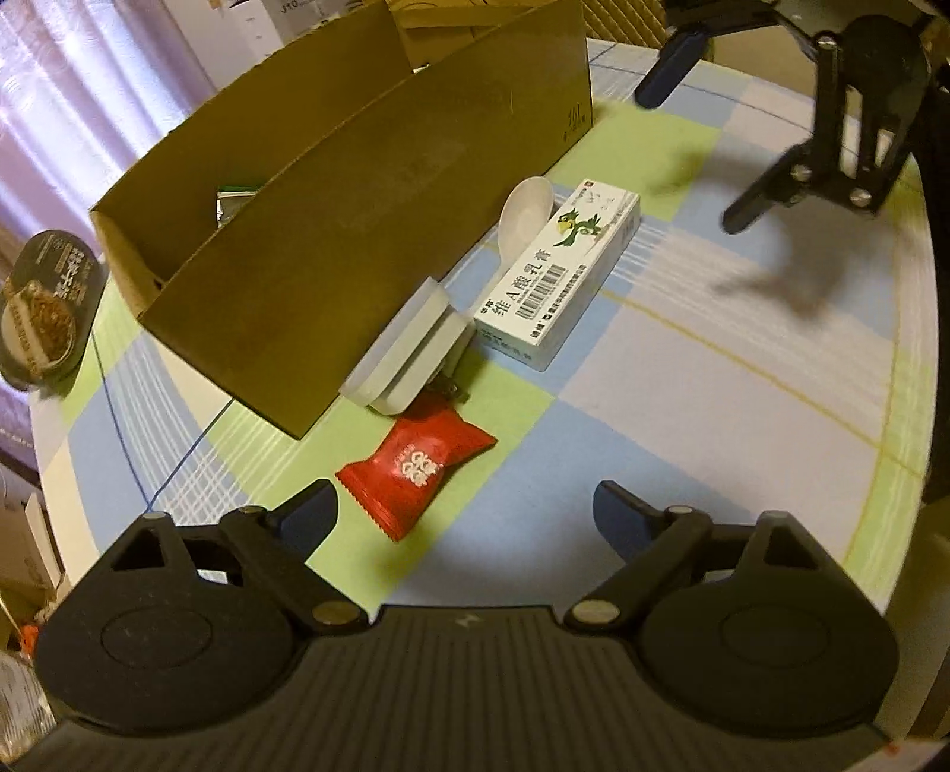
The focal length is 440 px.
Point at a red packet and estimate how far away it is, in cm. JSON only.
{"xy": [427, 440], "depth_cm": 20.2}
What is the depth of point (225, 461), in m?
0.245
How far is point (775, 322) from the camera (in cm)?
20.5
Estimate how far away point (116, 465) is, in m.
0.266
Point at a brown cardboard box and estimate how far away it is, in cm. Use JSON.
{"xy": [387, 170], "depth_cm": 19.1}
